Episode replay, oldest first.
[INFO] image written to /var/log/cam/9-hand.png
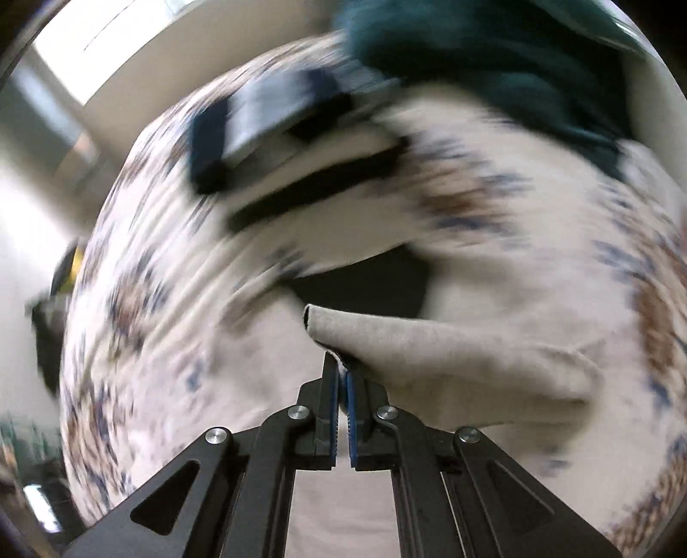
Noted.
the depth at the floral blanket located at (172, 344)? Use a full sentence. The picture puts the floral blanket located at (172, 344) at a depth of 0.242m.
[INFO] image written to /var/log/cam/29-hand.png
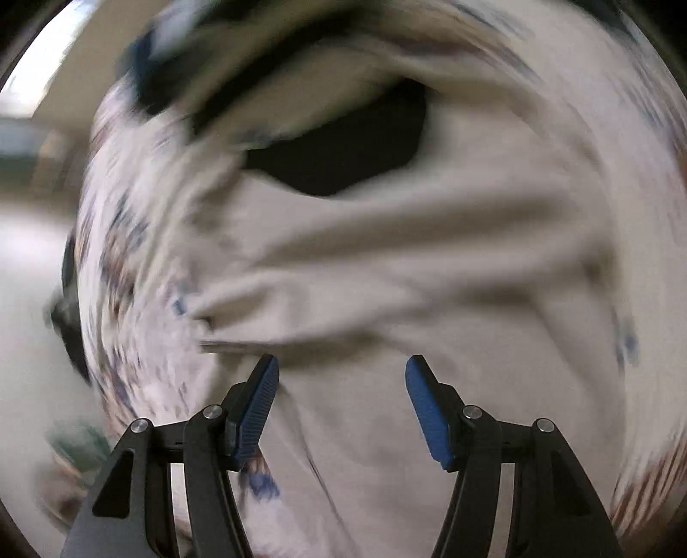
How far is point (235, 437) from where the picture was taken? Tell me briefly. From the viewpoint of this photo, point (235, 437) is 0.066m away.
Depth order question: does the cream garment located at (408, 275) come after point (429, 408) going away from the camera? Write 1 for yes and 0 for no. 1
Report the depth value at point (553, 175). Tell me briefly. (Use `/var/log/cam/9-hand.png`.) The picture puts point (553, 175) at a depth of 0.208m.
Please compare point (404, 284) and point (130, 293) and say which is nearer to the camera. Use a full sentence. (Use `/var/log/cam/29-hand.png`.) Comparing point (404, 284) and point (130, 293), the smaller distance from the camera belongs to point (404, 284).
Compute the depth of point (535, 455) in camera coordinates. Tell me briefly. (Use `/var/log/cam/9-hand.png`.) The z-distance from the camera to point (535, 455) is 0.127m.
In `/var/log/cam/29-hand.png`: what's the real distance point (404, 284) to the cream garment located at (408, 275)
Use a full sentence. A straight line from point (404, 284) to the cream garment located at (408, 275) would be 0.004m long.
